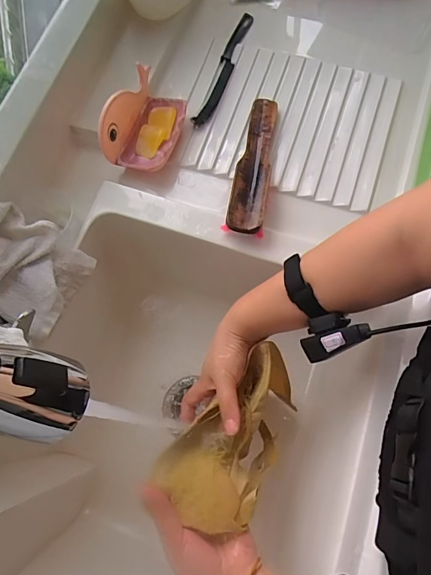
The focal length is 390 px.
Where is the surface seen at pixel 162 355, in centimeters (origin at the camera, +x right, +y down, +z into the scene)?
(-9.7, 12.5, 71.9)

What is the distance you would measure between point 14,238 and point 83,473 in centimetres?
39.3

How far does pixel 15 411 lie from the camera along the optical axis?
0.208 metres

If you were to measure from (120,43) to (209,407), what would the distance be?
1.971 feet

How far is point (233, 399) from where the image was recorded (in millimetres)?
453

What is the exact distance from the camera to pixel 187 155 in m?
0.581

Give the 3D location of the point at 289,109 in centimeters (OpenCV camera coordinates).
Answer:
(13.4, -32.2, 70.6)

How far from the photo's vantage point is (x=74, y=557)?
0.510 meters

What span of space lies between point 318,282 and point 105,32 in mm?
542

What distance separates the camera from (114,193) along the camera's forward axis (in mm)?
549

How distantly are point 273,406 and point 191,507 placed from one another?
0.877 ft

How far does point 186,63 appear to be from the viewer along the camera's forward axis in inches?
27.71

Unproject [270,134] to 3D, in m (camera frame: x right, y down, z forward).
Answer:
(0.078, -0.216, 0.549)

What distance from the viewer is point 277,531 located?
1.783 ft

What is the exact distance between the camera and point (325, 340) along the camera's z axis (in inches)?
16.40

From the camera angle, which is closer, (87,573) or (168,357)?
(87,573)

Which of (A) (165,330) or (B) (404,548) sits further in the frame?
(A) (165,330)

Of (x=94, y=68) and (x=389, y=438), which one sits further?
(x=94, y=68)

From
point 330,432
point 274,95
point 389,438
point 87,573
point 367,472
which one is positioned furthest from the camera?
point 274,95

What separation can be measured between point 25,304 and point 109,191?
0.191 m

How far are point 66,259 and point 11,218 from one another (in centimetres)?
8.6

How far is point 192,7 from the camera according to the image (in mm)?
631

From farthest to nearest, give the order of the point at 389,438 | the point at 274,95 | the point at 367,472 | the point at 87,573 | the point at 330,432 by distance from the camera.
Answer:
the point at 274,95, the point at 330,432, the point at 87,573, the point at 367,472, the point at 389,438
